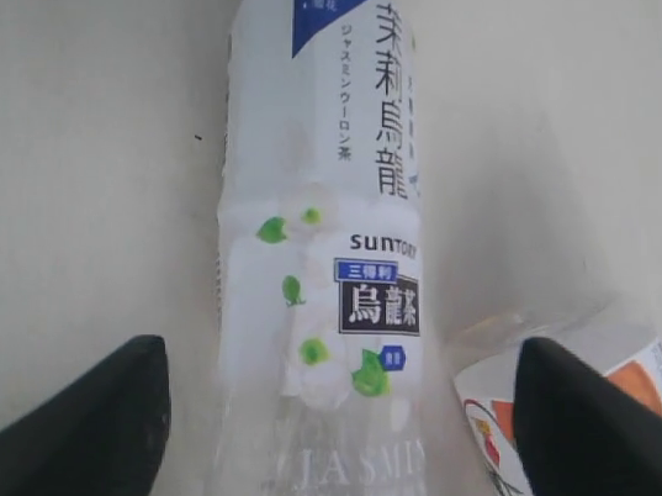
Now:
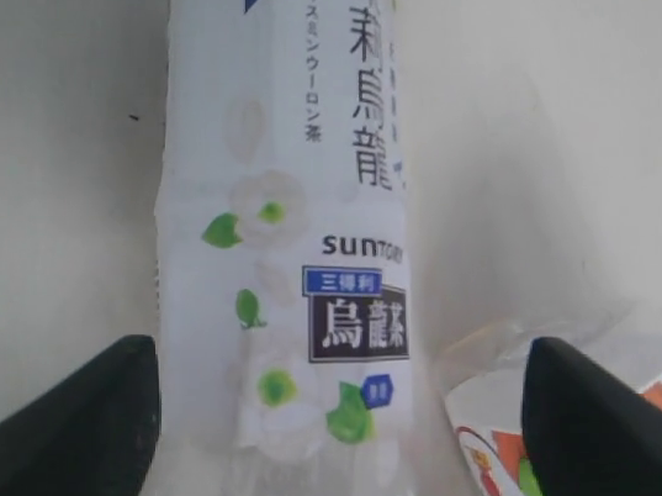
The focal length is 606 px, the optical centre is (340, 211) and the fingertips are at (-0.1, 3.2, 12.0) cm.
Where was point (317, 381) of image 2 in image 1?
[344, 348]
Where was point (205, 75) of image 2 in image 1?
[260, 108]
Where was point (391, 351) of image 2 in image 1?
[404, 327]
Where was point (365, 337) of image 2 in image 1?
[383, 315]
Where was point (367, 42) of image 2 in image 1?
[390, 79]
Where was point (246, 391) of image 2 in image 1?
[289, 353]
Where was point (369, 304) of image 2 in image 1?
[386, 289]
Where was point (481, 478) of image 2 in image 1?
[484, 443]
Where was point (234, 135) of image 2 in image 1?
[283, 154]
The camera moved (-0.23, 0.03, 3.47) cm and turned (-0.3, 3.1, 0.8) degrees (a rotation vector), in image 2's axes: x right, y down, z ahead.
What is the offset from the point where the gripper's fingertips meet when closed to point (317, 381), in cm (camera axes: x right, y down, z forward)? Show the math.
In image 1: (344, 348)
Lens distortion: small
Without the rotation = (344, 348) rotated by (0.3, -3.1, -0.8) degrees = (313, 345)
Shift in y = 345 - 381 = -36 px
Pixels from centre = 345 - 211 = 134 px
Depth = (focal length × move down - pixels from centre × move ahead) / shift = (606 × 0.03 - 134 × 3.47) / (-36) = (18.18 - 464.98) / (-36) = -446.8 / (-36) = 12.4 cm
Right of the camera = (x - centre x) × depth / focal length = (317 - 340) × 12.4 / 606 = -0.5 cm
Down from the camera = (y - centre y) × depth / focal length = (381 - 211) × 12.4 / 606 = 3.5 cm
Offset = (right, down, depth) - fingertips = (-0.5, 3.5, 12.4) - (-0.1, 3.2, 12.0) = (-0.4, 0.3, 0.4) cm
Between the fingers? yes
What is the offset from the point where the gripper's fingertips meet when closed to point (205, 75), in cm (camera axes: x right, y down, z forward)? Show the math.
In image 1: (260, 108)
Lens distortion: small
Without the rotation = (260, 108) rotated by (0.3, -3.1, -0.8) degrees = (225, 105)
Shift in y = 105 - 75 = 30 px
Pixels from centre = 105 - 211 = -106 px
Depth = (focal length × move down - pixels from centre × move ahead) / shift = (606 × 0.03 - (-106) × 3.47) / 30 = (18.18 - (-367.82)) / 30 = 386 / 30 = 12.9 cm
Right of the camera = (x - centre x) × depth / focal length = (205 - 340) × 12.9 / 606 = -2.9 cm
Down from the camera = (y - centre y) × depth / focal length = (75 - 211) × 12.9 / 606 = -2.9 cm
Offset = (right, down, depth) - fingertips = (-2.9, -2.9, 12.9) - (-0.1, 3.2, 12.0) = (-2.8, -6.1, 0.9) cm
Between the fingers? no
